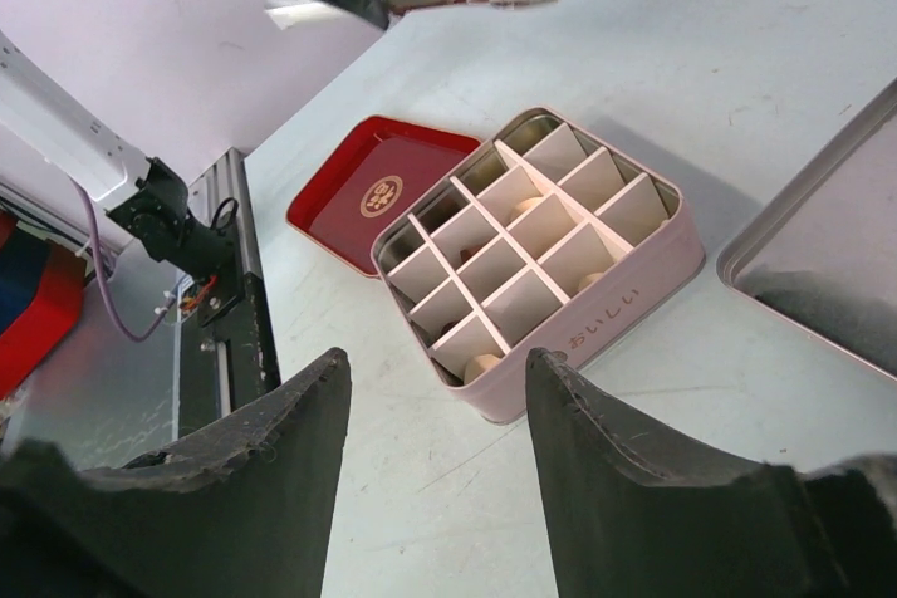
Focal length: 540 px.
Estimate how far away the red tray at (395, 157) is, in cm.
58.5
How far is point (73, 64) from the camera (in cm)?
77.6
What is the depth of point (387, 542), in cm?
36.1
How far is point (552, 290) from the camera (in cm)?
32.7
